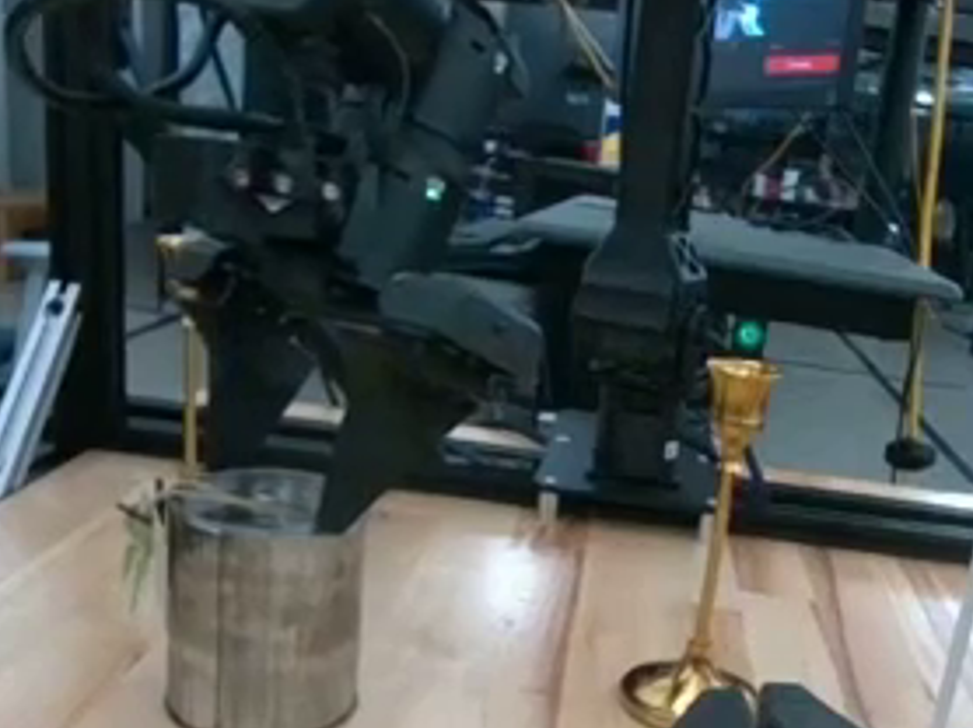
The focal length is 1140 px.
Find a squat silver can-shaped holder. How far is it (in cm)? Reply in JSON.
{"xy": [264, 579], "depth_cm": 42.1}
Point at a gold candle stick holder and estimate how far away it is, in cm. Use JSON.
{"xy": [652, 694], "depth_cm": 52.3}
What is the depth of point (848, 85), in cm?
111.9
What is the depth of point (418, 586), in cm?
61.4
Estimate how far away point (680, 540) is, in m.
0.738
